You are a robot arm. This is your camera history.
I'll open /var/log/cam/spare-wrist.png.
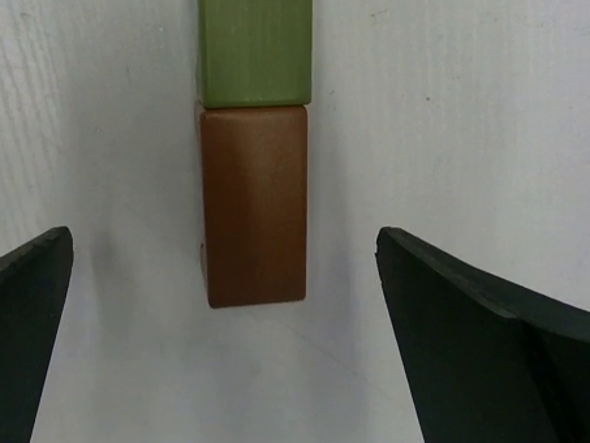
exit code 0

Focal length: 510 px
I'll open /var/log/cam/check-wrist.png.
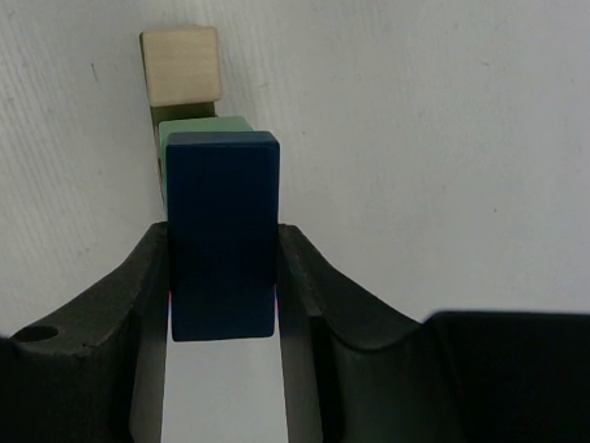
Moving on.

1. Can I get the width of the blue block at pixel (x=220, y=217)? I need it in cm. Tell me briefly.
Approximately 2.8cm.
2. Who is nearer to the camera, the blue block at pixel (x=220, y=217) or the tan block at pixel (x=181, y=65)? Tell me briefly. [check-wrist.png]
It's the blue block.
